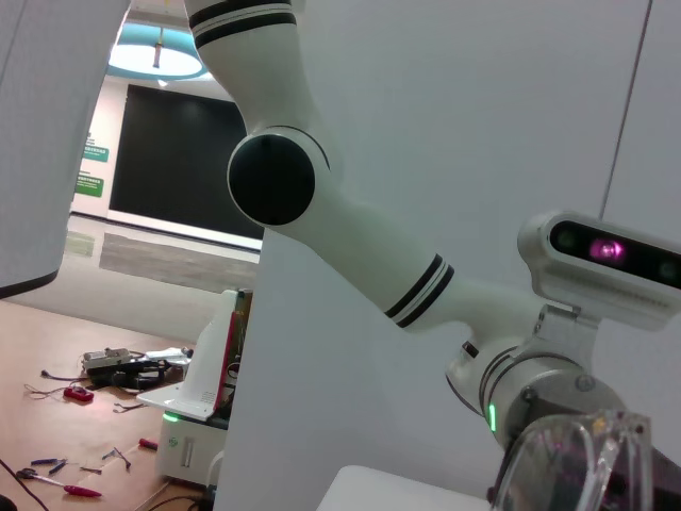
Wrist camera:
From where the picture was taken, the spot at pixel (x=582, y=330) is about 0.39 m away.
The estimated depth of the spot at pixel (x=258, y=442) from the camera is 0.78 m.
The estimated depth of the spot at pixel (x=147, y=460) from the camera is 2.37 m.
Of the pair the spot at pixel (x=162, y=485) and the spot at pixel (x=249, y=479), the one farther out is the spot at pixel (x=162, y=485).
